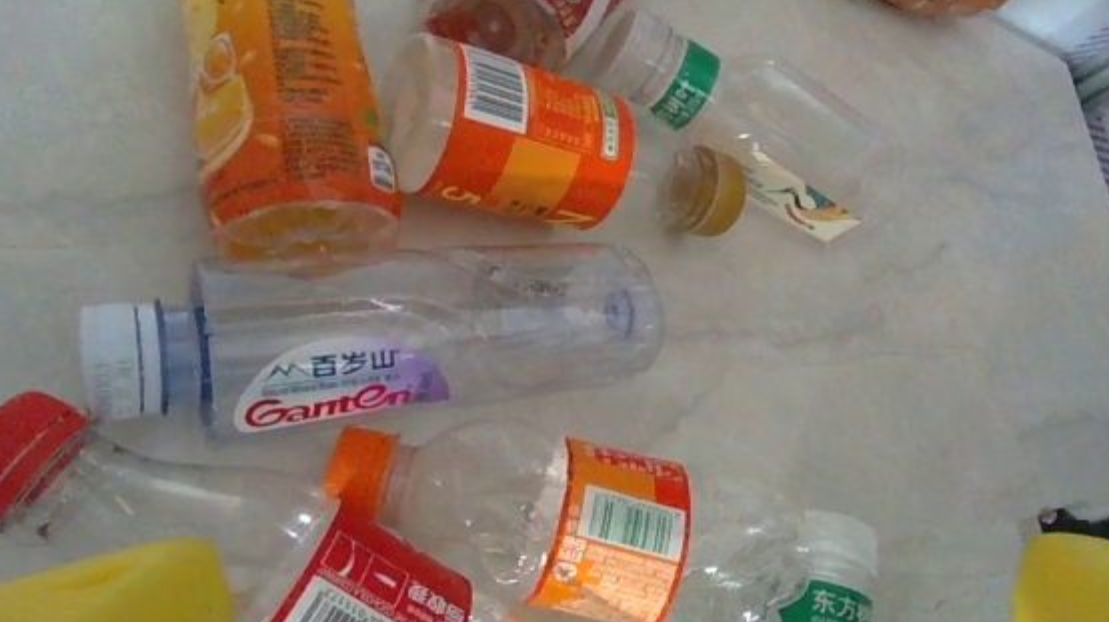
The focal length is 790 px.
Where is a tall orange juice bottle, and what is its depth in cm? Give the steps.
Position in the image: (275, 61)
Edge pixels: (189, 43), (354, 12)
Span in the image = sqrt((354 - 189)^2 + (43 - 12)^2) = 168 px
Real span ≈ 5.3 cm
Depth = focal length * real span / span in the image = 790 * 5.3 / 168 = 24.9 cm
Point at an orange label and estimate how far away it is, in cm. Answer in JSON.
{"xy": [585, 525], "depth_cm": 23.3}
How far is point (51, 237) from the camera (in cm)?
24.3
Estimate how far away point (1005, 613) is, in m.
0.402
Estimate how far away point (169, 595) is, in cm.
8.2
